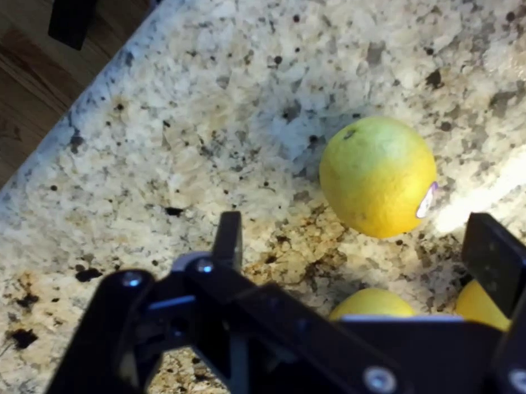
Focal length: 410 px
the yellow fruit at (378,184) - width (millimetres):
55
